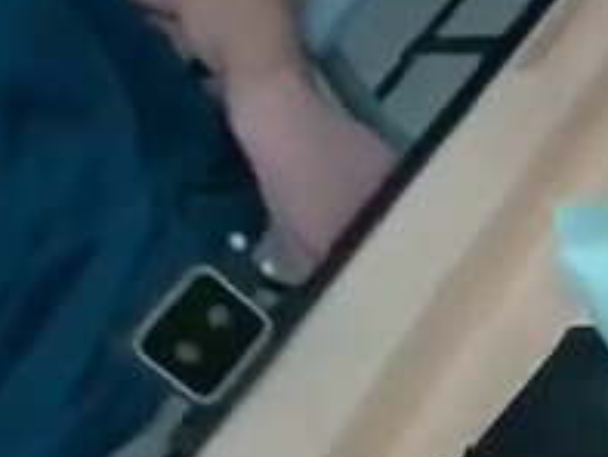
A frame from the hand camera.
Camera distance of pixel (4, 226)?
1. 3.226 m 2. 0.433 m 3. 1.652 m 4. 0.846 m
4

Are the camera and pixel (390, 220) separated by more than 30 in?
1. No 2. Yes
1

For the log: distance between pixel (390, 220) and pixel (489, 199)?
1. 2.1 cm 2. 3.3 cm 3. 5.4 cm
3

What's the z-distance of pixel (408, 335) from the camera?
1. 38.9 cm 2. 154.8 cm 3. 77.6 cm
1

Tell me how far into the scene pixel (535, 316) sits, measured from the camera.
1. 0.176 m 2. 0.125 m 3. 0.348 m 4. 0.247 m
3

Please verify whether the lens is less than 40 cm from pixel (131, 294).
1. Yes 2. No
2

